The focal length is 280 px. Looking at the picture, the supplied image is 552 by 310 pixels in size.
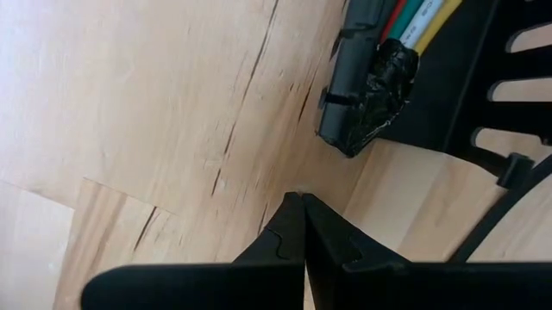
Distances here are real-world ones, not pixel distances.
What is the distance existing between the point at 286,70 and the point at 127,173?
77 mm

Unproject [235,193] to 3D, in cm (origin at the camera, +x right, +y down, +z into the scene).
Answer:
(-1.7, 1.4, 11.4)

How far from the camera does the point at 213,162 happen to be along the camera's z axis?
112mm

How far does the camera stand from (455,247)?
0.112 meters

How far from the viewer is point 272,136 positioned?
108 mm

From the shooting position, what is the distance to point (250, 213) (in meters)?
0.115

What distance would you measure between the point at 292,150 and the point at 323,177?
0.016 meters

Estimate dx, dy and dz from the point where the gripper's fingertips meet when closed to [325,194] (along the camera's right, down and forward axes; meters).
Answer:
(0.009, -0.005, 0.001)

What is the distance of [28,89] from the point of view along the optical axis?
0.365 ft

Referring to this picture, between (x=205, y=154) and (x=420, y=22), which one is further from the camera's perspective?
(x=205, y=154)

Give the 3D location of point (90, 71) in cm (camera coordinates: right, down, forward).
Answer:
(-7.3, -3.4, 10.8)

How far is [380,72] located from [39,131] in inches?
5.31

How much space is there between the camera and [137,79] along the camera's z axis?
4.22 inches

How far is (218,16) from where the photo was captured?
101mm

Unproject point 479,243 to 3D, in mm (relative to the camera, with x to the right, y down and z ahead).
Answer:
(81, 34, 110)

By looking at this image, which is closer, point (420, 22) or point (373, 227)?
point (420, 22)

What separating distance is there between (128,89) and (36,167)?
5.4cm

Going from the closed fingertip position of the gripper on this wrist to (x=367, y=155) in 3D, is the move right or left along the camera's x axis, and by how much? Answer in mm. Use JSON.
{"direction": "right", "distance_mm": 24}

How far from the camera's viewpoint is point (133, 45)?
105mm

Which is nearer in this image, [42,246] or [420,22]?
[420,22]

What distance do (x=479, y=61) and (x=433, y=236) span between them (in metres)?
0.067

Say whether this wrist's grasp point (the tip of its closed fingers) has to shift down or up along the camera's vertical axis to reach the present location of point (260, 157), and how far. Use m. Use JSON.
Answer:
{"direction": "up", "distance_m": 0.019}

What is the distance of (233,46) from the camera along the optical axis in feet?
0.336

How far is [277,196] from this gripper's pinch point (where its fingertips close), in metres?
0.011

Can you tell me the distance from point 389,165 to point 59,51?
135mm
